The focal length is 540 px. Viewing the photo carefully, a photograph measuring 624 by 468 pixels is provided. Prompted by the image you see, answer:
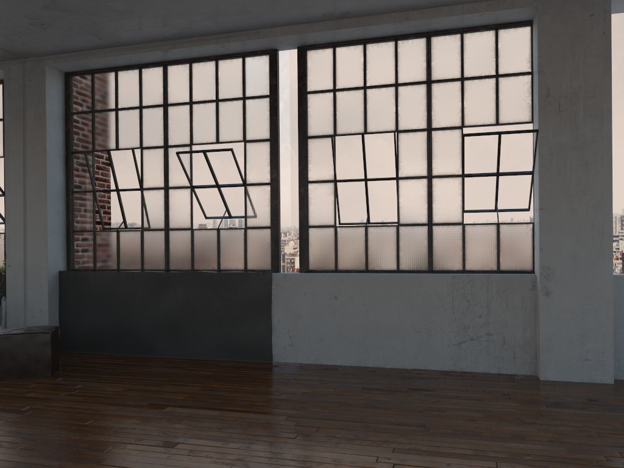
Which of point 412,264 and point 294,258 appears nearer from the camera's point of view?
point 412,264

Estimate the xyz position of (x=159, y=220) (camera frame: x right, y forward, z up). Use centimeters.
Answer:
(-166, 590, 31)

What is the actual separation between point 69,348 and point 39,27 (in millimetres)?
3339

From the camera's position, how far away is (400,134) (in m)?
5.20

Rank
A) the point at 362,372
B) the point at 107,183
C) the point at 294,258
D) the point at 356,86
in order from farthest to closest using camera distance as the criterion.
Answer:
1. the point at 294,258
2. the point at 107,183
3. the point at 356,86
4. the point at 362,372

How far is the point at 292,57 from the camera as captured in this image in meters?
33.8

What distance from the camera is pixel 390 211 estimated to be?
17.6 feet

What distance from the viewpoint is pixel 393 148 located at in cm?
512

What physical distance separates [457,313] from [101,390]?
3142 mm

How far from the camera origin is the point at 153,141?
5.92 meters

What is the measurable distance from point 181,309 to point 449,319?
8.90 feet

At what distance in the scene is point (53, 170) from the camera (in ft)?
19.7

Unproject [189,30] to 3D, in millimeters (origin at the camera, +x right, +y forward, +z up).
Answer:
(-1188, 5253, 2123)

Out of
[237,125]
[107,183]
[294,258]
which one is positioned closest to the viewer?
[237,125]

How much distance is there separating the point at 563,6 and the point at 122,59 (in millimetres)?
4317

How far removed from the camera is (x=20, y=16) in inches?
193

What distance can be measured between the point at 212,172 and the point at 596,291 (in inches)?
147

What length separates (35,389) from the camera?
4442mm

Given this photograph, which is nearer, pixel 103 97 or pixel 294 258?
pixel 103 97

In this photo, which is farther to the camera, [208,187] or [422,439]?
[208,187]

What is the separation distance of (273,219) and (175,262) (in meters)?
1.23

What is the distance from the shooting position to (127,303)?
5.83 meters

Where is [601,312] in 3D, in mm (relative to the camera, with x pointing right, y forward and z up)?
(2389, 4454, -527)
